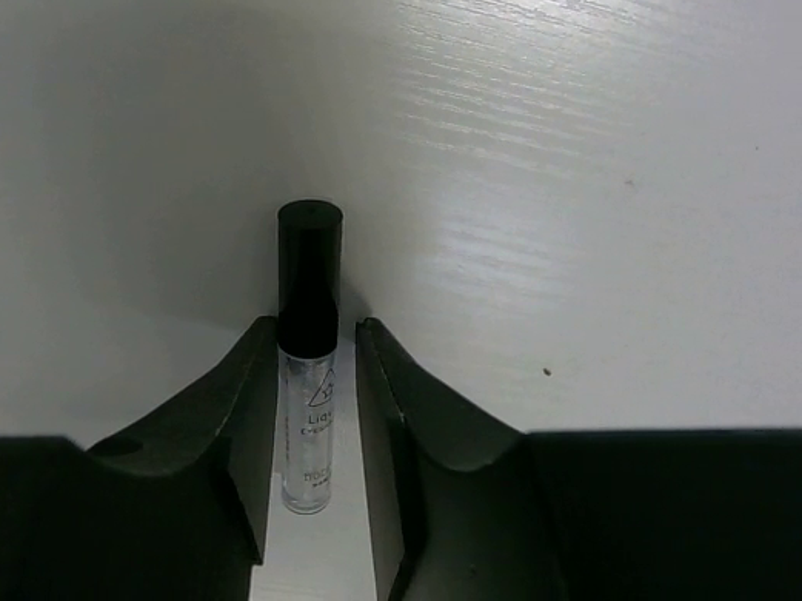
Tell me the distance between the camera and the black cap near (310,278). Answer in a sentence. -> In camera coordinates, the black cap near (310,278) has a depth of 12.9 centimeters.
